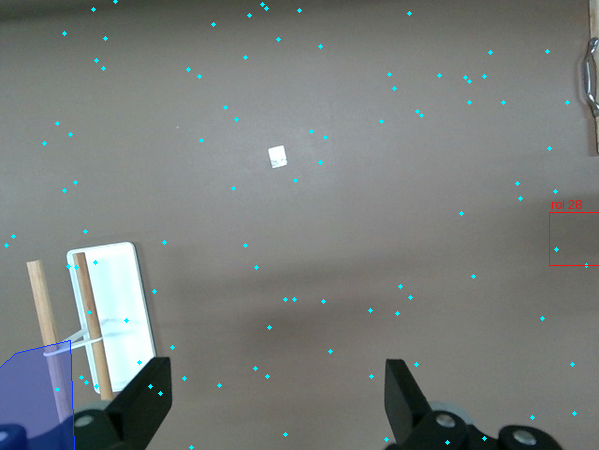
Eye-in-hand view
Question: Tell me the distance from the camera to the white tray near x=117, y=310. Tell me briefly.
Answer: Maybe 57.4 cm.

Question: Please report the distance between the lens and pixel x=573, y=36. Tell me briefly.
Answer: About 55.3 cm from the camera.

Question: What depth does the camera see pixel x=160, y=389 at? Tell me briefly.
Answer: Roughly 13.9 cm from the viewpoint.

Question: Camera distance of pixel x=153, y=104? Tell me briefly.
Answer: 55.4 cm from the camera.

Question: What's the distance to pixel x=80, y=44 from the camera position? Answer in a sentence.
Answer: It's about 54.4 cm away.

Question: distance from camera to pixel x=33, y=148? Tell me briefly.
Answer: Estimated at 55.7 cm.

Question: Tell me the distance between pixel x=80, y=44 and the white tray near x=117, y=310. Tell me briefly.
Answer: Approximately 41.2 cm.

